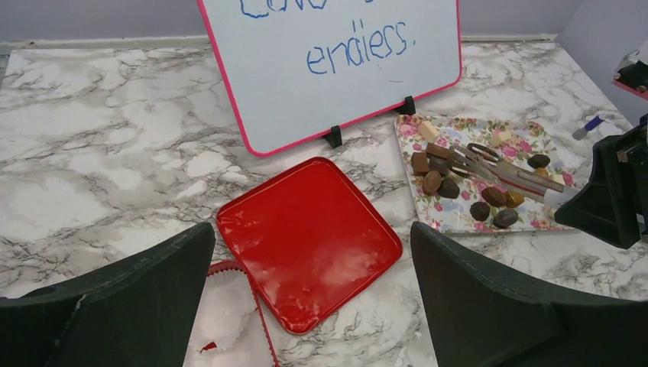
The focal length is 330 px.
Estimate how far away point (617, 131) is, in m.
0.660
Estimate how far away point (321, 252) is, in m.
0.416
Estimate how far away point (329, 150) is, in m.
0.506
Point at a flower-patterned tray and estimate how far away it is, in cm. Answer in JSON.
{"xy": [442, 212], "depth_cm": 48.1}
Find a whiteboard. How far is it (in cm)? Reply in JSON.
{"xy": [325, 61], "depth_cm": 46.2}
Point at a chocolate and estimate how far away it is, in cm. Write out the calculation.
Position in the image: (432, 179)
Opposite edges: (425, 194), (437, 171)
Size in the image = √((437 - 425)² + (194 - 171)²) = 26 px
Real size ≈ 3.7 cm
Depth = focal length · real size / size in the image = 330 · 3.7 / 26 = 47.0 cm
